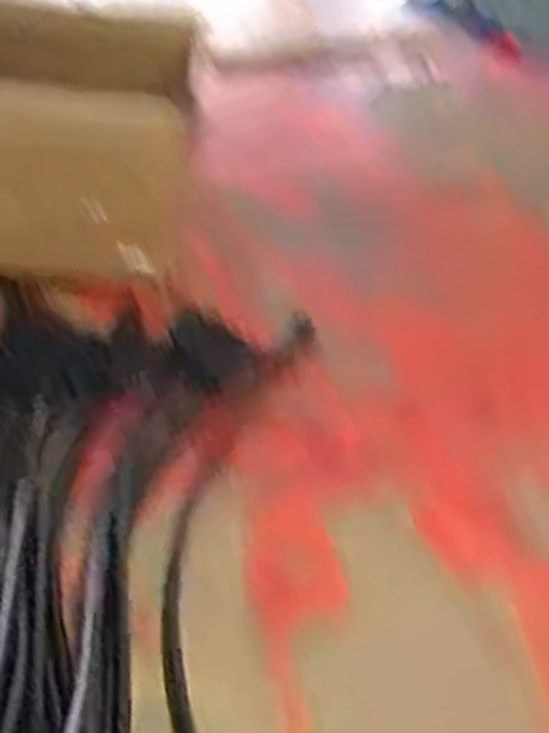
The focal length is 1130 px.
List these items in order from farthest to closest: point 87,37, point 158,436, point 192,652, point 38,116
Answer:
point 87,37 > point 38,116 > point 158,436 > point 192,652

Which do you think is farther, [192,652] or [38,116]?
[38,116]

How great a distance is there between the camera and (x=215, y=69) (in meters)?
1.721

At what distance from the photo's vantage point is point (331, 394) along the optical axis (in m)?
0.921

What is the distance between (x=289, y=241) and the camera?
108.8 cm

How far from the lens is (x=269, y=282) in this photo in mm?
1045

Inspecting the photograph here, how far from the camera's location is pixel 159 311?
41.57 inches

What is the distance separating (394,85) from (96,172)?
1051 millimetres

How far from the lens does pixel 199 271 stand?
104.1cm

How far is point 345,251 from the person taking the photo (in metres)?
1.099

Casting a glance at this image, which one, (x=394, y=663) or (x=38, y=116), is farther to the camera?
(x=38, y=116)

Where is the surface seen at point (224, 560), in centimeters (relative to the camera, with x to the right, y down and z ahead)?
(-3.2, 12.1, 70.8)

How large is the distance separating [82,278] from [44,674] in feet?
1.678

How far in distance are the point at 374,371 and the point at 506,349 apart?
5.37 inches

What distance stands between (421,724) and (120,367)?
411 millimetres

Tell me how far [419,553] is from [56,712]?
0.268 m

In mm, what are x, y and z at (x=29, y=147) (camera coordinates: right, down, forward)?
(-210, -189, 957)

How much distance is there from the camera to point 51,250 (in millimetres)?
1012

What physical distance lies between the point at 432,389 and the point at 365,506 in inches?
8.62

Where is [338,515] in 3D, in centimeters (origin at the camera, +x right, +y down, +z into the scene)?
(4.3, 10.1, 77.2)

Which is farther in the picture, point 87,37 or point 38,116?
point 87,37

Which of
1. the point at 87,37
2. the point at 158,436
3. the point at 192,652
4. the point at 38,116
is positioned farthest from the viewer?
the point at 87,37

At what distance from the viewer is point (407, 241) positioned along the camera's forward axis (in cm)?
112.8
